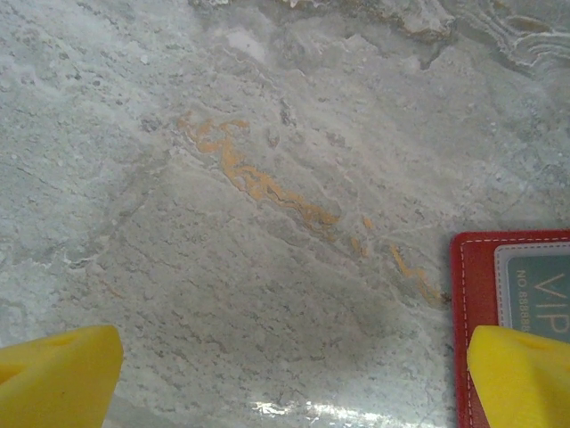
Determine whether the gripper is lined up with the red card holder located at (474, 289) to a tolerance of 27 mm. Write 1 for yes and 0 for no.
0
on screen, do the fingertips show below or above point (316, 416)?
above
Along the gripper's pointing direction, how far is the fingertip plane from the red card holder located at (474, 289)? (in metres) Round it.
0.03
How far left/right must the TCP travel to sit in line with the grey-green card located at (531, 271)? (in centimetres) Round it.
9 to the right
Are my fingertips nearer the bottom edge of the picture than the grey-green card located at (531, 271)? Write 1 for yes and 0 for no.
1
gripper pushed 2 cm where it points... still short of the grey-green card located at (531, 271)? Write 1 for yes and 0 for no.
1
